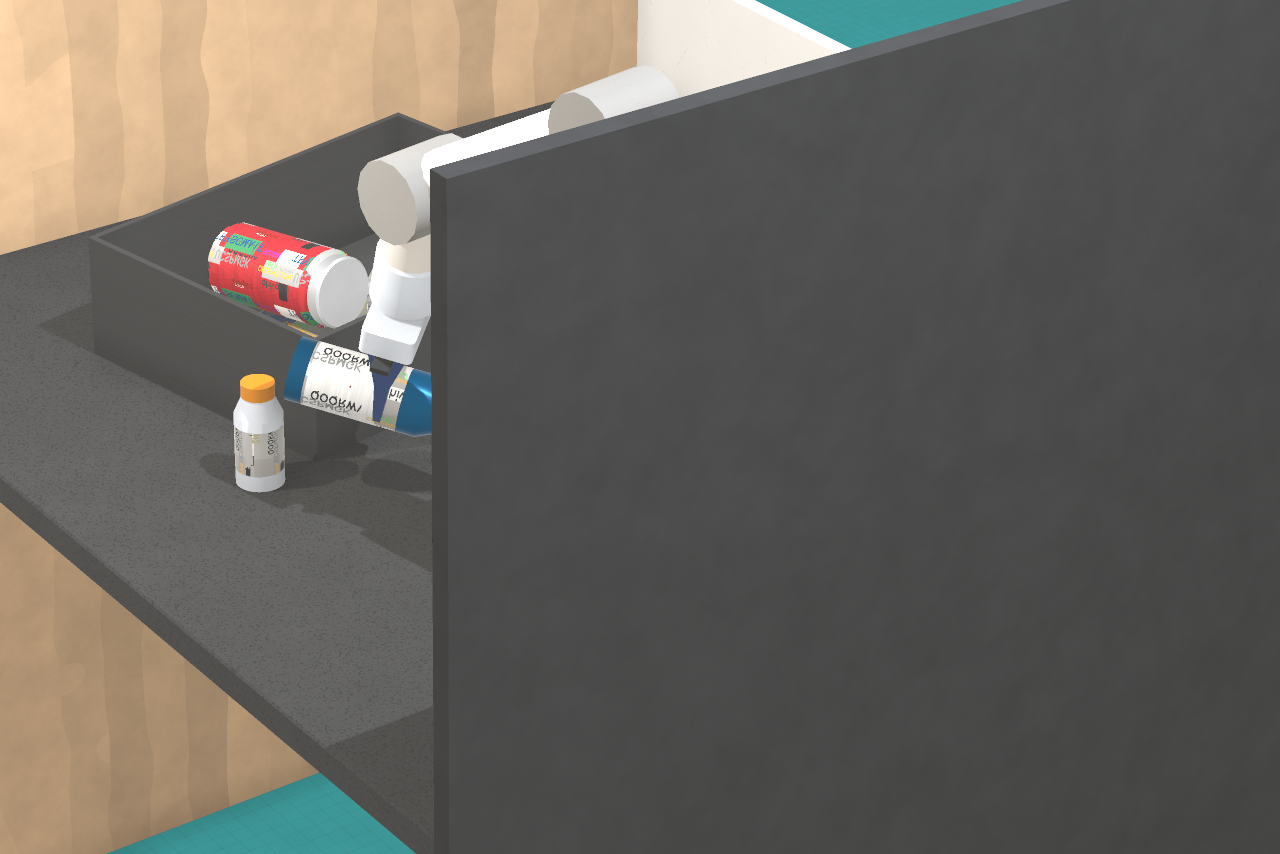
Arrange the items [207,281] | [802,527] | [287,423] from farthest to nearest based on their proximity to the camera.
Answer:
[207,281], [287,423], [802,527]

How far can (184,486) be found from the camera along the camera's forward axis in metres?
3.262

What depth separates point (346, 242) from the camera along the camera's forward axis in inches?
145.03

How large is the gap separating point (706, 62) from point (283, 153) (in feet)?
1.545

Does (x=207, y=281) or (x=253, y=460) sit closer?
(x=253, y=460)

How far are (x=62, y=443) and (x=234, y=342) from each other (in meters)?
0.178

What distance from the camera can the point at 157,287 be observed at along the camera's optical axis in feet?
11.076

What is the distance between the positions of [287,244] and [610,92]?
579 millimetres

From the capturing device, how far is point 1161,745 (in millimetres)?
3261

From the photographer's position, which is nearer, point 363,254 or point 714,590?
point 714,590

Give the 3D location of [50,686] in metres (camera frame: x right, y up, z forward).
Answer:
(-0.619, -0.273, 3.915)

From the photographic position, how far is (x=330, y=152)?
11.882ft

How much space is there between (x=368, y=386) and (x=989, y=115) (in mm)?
659

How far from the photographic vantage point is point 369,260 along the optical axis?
365.8 cm

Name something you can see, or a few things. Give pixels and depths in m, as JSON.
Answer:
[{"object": "jar", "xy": [287, 276], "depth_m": 3.320}]

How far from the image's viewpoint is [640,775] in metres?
2.860

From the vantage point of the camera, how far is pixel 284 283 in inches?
130.77

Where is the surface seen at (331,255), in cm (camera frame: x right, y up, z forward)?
(-27.5, 15.3, 332.0)
